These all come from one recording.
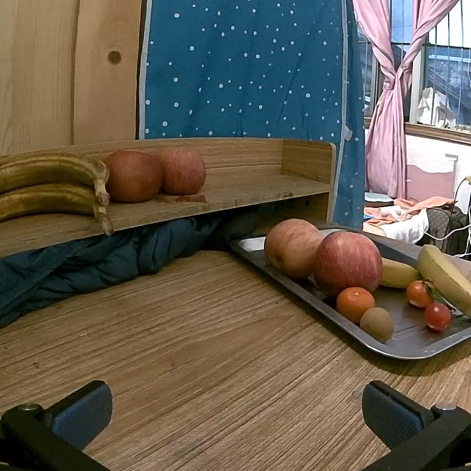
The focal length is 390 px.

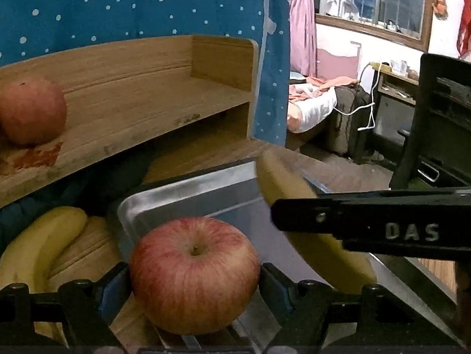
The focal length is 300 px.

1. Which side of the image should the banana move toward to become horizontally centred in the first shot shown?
Right.
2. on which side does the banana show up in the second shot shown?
Right.
